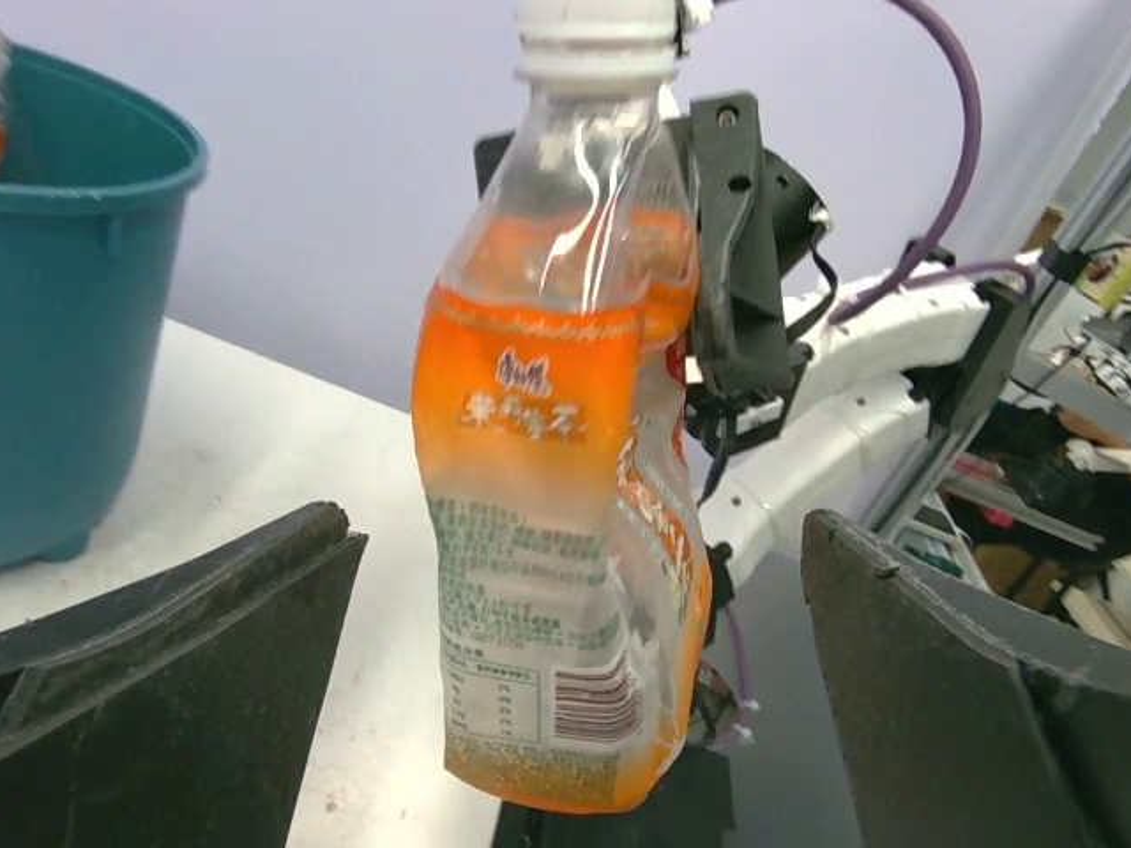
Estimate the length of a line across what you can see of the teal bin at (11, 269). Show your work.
True size ~ 31.8 cm
Edge pixels: (30, 52), (30, 559)
Apparent size = 559 - 52 = 507 px
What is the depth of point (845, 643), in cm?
12.1
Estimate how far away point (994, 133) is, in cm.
70.7
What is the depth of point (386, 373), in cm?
84.6
